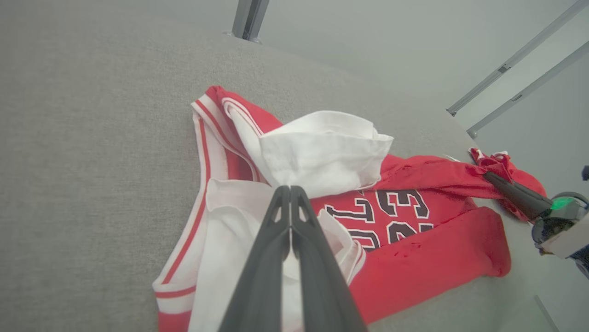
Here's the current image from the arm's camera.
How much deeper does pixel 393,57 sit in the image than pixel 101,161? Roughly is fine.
approx. 25 in
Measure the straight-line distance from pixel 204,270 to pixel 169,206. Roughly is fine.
approx. 2 in
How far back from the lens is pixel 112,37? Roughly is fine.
approx. 9 in
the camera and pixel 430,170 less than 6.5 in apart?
no
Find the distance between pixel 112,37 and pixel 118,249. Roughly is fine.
approx. 9 in
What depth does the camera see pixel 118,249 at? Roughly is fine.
approx. 6 in
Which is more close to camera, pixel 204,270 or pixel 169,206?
pixel 204,270
